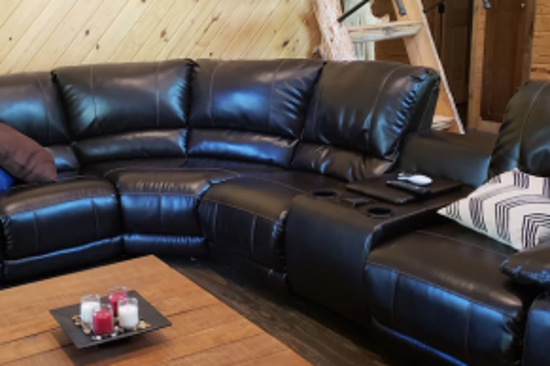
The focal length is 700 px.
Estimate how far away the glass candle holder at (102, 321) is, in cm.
196.0
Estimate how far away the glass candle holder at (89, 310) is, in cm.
203.1
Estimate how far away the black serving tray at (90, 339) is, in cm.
203.1
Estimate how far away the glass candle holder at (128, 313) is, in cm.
199.2
